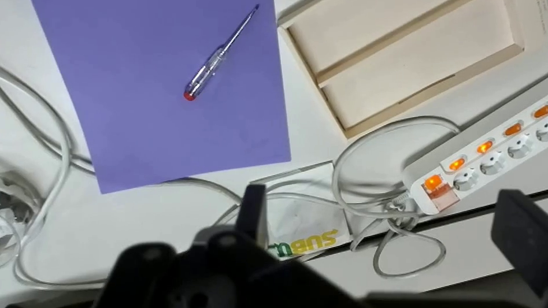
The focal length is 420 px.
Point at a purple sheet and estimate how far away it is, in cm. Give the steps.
Pixel: (148, 54)
Edge pixels: (59, 68), (278, 45)
Apparent size = √((278 − 59)² + (68 − 45)²) = 220 px
Real size ≈ 25.8 cm
Distance = focal length × real size / apparent size = 420 × 25.8 / 220 = 49.3 cm
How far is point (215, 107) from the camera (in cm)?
54.5
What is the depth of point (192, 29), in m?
0.491
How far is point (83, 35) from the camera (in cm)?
48.1
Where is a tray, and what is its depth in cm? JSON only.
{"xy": [414, 32], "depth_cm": 50.6}
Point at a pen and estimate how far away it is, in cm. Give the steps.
Pixel: (213, 62)
Edge pixels: (186, 99), (256, 5)
Apparent size = √((256 − 186)² + (99 − 5)²) = 117 px
Real size ≈ 14.3 cm
Distance = focal length × real size / apparent size = 420 × 14.3 / 117 = 51.3 cm
